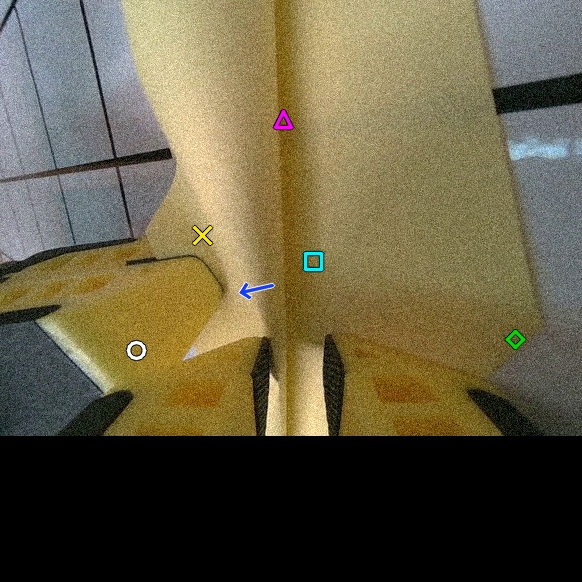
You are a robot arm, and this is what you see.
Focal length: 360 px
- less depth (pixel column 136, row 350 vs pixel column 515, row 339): Pixel column 515, row 339.
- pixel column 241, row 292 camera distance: 103 millimetres.
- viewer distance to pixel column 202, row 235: 104 millimetres.
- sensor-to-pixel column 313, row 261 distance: 90 millimetres.
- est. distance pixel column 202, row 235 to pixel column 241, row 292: 20 millimetres.
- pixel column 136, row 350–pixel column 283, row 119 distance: 67 millimetres.
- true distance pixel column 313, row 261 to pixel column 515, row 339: 45 millimetres.
